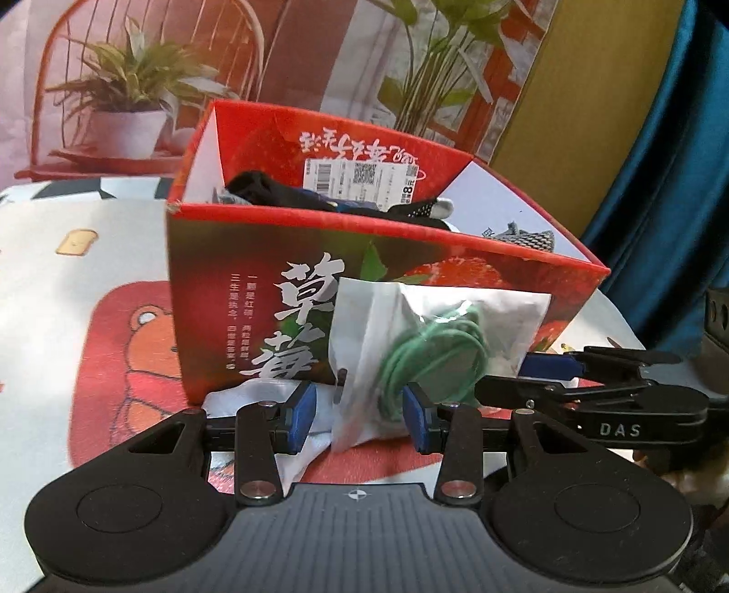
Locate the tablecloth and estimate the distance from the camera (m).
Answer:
(68, 283), 0.200 m

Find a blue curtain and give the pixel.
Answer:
[675, 160]

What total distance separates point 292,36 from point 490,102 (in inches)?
15.50

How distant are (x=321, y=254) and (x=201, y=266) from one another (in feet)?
0.15

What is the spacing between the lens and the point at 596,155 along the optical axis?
545mm

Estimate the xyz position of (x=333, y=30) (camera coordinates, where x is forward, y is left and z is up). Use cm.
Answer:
(39.8, 3.8, 42.2)

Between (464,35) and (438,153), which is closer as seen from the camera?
(438,153)

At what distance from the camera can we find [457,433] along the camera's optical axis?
0.08 metres

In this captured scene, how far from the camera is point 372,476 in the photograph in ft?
0.58

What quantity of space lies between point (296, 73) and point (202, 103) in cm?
15.5

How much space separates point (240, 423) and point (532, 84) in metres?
0.76

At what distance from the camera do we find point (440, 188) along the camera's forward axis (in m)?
0.38

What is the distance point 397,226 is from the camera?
0.439 ft

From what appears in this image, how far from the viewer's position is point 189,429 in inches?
3.07

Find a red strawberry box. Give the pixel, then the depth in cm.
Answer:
(282, 292), 13.9 cm

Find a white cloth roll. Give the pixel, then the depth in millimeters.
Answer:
(228,401), 163 millimeters

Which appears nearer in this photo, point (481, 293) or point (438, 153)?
point (481, 293)

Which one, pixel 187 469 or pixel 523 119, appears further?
pixel 523 119

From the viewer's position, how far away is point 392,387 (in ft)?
0.50

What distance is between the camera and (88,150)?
1.264ft

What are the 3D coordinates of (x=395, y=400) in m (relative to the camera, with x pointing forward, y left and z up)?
(0.157, -0.017, -0.045)
